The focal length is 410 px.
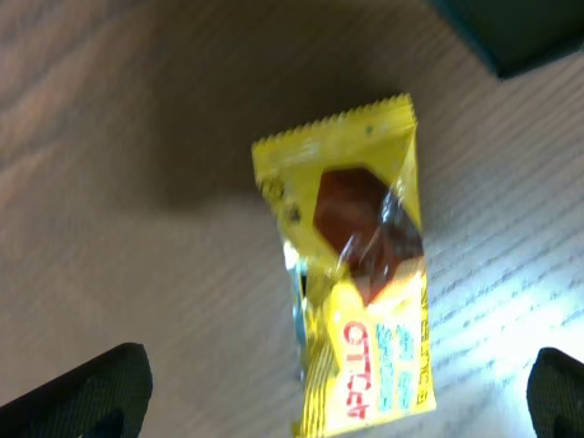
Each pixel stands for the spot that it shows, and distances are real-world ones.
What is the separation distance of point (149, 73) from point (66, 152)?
46mm

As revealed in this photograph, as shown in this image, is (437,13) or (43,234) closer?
(437,13)

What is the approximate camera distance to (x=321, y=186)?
4.93 inches

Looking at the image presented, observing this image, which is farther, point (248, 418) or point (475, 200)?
point (248, 418)

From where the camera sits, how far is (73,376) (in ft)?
0.258

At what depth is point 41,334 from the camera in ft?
0.613

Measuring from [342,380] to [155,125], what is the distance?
112 mm

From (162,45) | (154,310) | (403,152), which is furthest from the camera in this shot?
(154,310)

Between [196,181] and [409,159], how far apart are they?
0.080 meters

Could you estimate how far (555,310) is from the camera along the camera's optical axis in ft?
0.464

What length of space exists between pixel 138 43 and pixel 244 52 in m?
0.040

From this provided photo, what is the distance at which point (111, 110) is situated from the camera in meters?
0.161

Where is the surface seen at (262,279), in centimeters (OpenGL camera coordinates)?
(-1.1, -2.3, -16.2)

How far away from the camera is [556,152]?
5.19 inches

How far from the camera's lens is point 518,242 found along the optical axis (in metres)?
0.140

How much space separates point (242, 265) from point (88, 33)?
0.101 meters

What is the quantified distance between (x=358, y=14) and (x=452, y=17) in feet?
0.102

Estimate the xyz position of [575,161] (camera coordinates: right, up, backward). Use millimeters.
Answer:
(97, 20, -131)

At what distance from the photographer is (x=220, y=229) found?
0.161m

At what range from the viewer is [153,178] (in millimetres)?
163

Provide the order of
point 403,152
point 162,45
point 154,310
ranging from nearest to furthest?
point 403,152 < point 162,45 < point 154,310

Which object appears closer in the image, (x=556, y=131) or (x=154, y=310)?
(x=556, y=131)

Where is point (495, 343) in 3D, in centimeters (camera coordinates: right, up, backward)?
(7.7, -4.7, -14.8)
